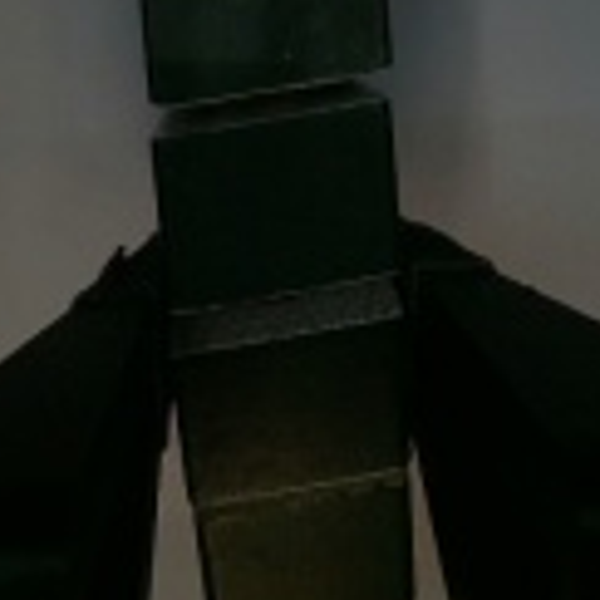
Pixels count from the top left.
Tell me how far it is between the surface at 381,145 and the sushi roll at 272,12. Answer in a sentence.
The estimated distance from the sushi roll at 272,12 to the surface at 381,145 is 18 millimetres.
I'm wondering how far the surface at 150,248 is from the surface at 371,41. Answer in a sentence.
Measured in 3D, the distance from the surface at 371,41 to the surface at 150,248 is 53 millimetres.
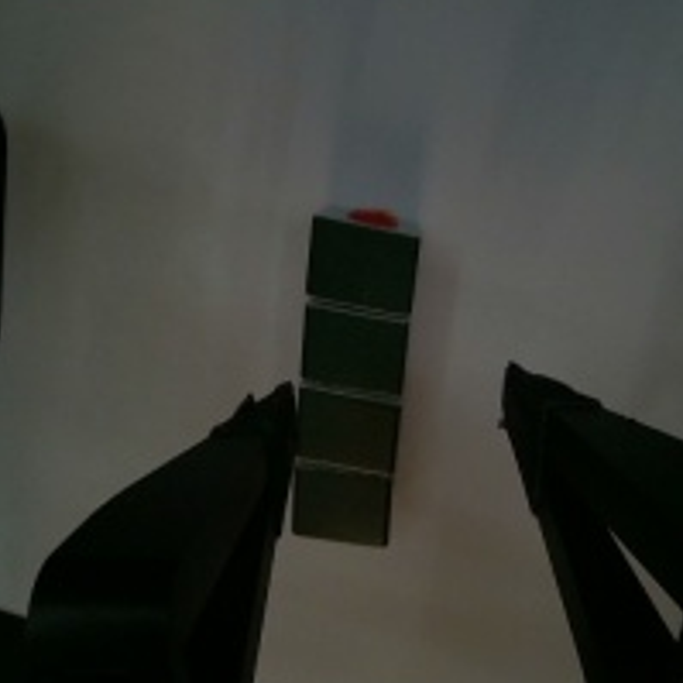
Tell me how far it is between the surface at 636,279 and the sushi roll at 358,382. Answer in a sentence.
The estimated distance from the sushi roll at 358,382 to the surface at 636,279 is 110 millimetres.
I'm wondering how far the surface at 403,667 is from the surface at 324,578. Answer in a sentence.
Measured in 3D, the distance from the surface at 324,578 to the surface at 403,667 is 46 millimetres.
